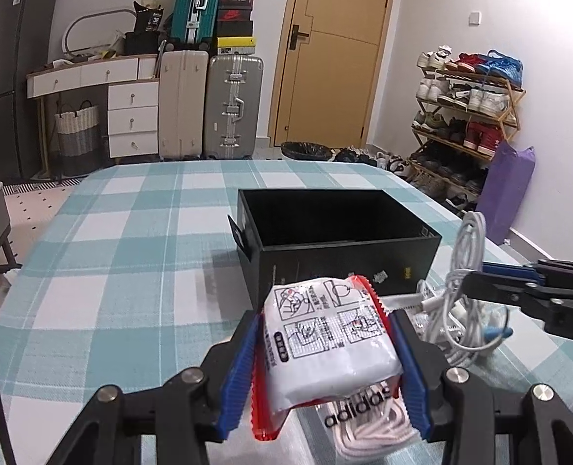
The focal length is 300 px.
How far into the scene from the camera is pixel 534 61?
0.988 metres

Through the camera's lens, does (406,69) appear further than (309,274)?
Yes

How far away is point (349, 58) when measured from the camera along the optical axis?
222.0cm

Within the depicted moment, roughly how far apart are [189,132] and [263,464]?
1.915 metres

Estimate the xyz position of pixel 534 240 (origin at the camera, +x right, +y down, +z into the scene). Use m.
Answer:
(1.285, 0.033, 1.186)

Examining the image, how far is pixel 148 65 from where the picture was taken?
1.512m

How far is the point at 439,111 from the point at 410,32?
0.922 meters

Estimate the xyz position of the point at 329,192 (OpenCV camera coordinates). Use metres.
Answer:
(0.047, -0.044, 0.332)

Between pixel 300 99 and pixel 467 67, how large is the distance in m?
1.405

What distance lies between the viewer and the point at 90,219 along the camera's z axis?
36.3cm

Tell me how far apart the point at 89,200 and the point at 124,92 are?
1.542m

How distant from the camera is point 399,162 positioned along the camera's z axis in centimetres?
201.0

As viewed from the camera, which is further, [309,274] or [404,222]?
[404,222]

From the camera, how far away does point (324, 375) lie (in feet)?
0.283

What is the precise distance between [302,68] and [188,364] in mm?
2450

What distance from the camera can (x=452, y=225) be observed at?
18.34 inches

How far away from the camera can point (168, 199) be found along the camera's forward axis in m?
0.439

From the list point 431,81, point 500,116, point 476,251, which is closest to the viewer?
point 476,251

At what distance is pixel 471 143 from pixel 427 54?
0.677 m

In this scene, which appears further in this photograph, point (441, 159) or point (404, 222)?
point (441, 159)

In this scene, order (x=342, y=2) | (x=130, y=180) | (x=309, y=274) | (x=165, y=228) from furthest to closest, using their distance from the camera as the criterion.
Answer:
1. (x=342, y=2)
2. (x=130, y=180)
3. (x=165, y=228)
4. (x=309, y=274)

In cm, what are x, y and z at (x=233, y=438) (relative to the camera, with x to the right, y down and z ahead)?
(-3.7, 12.6, 15.4)

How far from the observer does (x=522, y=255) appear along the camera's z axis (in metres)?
1.255
